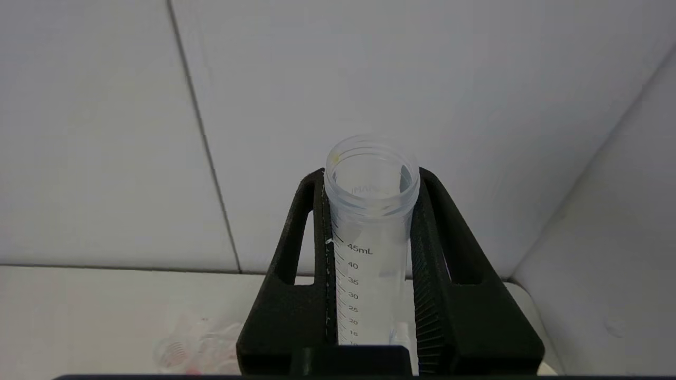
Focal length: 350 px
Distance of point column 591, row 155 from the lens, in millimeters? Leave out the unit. 349
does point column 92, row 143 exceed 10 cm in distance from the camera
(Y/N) Y
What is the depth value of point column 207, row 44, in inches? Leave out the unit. 10.5
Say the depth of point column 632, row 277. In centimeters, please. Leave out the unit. 31.8
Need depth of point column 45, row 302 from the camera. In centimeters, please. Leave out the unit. 42.9
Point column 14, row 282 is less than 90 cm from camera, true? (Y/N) Y
